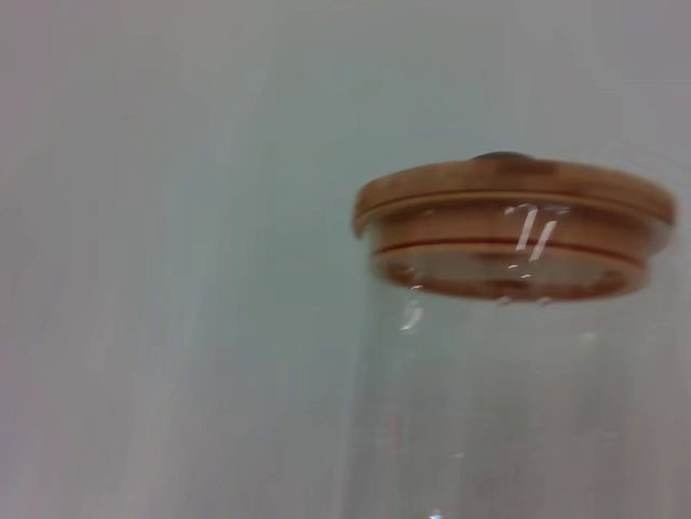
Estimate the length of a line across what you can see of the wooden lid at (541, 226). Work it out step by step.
Actual size ≈ 14.4 cm
Endpoints: (354, 220), (668, 231)
Size in pixels = √((668 − 354)² + (231 − 220)²) = 314 px
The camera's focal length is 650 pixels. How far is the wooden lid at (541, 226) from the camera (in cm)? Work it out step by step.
Depth = focal length × actual size ÷ size in pixels = 650 × 14.4 ÷ 314 = 29.8 cm
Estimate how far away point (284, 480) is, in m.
0.415
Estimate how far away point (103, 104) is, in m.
0.448
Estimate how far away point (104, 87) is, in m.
0.449
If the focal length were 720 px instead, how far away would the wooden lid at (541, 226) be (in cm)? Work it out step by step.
Depth = focal length × actual size ÷ size in pixels = 720 × 14.4 ÷ 314 = 33.0 cm
